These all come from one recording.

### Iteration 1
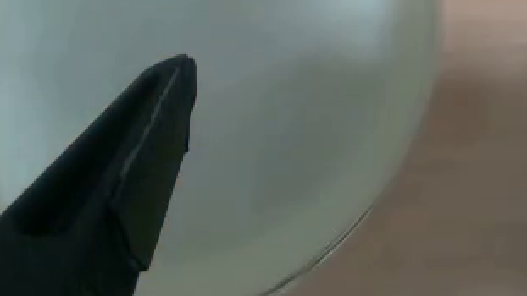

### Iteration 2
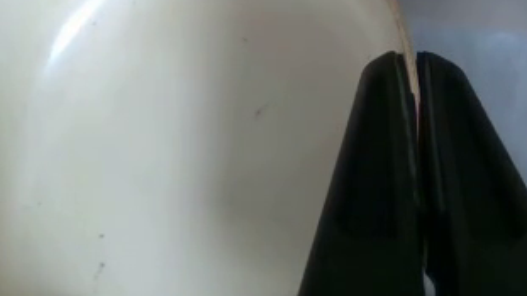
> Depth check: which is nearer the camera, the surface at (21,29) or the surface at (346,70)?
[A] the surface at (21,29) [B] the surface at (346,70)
[B] the surface at (346,70)
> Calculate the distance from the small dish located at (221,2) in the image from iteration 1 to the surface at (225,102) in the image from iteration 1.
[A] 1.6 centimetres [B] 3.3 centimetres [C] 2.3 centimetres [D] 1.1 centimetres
[B] 3.3 centimetres
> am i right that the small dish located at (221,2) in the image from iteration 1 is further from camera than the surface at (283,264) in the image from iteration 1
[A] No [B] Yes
[B] Yes
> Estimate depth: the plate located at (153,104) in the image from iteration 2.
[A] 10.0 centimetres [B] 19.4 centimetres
[B] 19.4 centimetres
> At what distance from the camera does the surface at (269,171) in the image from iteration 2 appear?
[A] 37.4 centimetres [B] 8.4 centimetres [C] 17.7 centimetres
[C] 17.7 centimetres
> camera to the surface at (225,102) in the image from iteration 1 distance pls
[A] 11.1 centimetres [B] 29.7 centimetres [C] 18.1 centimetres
[C] 18.1 centimetres
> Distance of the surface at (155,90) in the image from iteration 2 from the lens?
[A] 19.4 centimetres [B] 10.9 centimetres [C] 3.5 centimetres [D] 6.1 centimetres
[A] 19.4 centimetres
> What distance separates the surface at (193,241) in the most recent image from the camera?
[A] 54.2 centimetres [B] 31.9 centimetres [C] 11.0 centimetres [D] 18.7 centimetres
[D] 18.7 centimetres
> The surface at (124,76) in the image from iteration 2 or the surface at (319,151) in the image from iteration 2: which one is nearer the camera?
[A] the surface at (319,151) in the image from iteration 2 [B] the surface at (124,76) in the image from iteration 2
[A] the surface at (319,151) in the image from iteration 2
